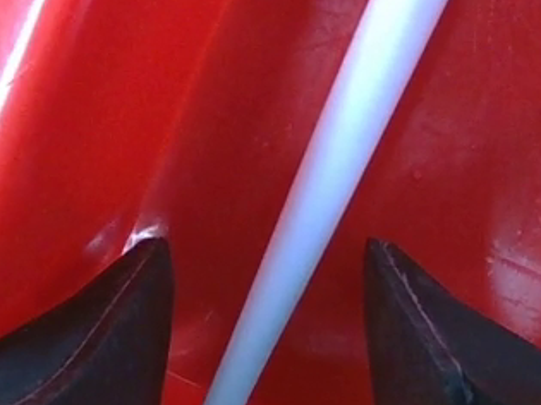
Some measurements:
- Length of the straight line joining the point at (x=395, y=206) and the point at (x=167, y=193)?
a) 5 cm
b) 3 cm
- a
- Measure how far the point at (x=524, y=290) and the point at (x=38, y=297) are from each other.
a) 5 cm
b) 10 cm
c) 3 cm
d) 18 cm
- b
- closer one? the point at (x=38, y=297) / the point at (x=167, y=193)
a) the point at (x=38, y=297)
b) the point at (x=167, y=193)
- a
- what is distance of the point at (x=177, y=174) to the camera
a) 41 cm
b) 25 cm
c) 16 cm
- c
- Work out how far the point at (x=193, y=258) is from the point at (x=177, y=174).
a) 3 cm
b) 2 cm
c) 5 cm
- b
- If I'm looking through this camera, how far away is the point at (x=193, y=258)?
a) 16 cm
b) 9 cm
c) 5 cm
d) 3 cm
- a
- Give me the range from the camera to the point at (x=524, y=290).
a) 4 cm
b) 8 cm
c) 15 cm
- c
